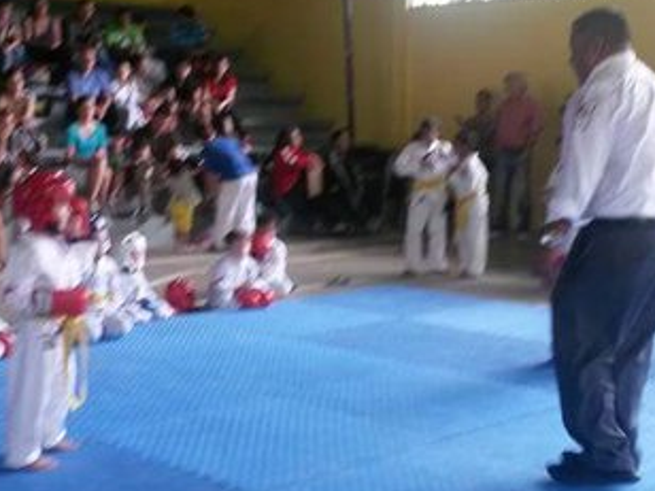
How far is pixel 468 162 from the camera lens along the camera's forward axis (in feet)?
31.5

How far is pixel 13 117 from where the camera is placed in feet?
34.5

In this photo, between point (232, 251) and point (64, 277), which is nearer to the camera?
point (64, 277)

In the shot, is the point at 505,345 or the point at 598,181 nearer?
the point at 598,181

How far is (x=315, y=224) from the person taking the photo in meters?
12.8

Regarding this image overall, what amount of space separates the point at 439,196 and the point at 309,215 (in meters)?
3.34

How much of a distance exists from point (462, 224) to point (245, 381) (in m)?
4.22

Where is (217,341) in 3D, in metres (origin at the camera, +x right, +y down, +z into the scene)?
(-0.68, 0.59, 6.93)

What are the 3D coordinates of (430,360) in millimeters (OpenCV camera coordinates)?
(603, 669, 6457)

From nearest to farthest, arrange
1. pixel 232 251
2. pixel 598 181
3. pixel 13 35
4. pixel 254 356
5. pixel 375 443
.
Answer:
pixel 598 181, pixel 375 443, pixel 254 356, pixel 232 251, pixel 13 35

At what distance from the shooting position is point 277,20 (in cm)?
1602

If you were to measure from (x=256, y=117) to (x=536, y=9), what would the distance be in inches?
161

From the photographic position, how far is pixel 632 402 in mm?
4300

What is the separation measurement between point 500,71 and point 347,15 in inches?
97.4

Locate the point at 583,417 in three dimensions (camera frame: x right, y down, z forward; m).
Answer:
(0.98, 0.66, 4.21)

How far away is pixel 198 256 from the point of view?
10713mm

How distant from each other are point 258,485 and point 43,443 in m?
0.98

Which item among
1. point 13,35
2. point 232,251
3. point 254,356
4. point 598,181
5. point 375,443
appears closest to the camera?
point 598,181

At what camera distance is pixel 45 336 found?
440 cm

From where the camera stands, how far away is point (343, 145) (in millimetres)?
12959

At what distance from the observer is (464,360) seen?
646cm

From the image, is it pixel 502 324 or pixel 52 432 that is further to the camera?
pixel 502 324

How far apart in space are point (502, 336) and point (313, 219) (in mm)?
5894
